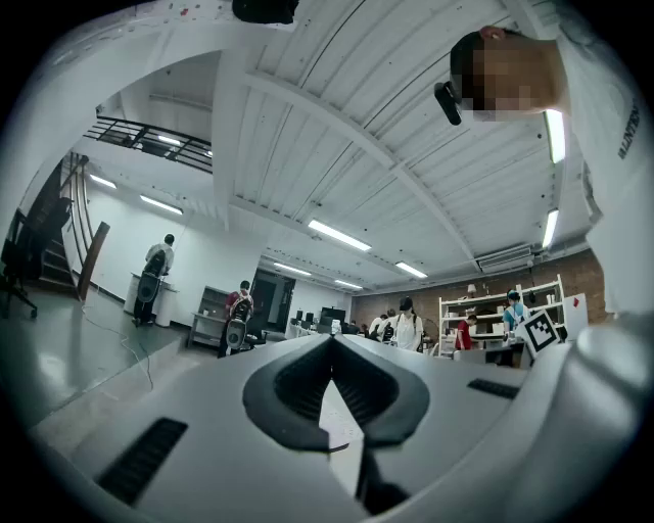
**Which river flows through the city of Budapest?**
The Danube flows through Budapest.

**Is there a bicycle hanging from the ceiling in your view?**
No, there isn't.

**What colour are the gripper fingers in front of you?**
The gripper fingers are black.

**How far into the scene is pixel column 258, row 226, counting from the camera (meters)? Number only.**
3.42

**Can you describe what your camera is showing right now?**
I see a fisheye view of a large indoor workspace, with my gripper fingers in front, several people standing around, shelves at the back, stairs on the left and a person close by on the right.

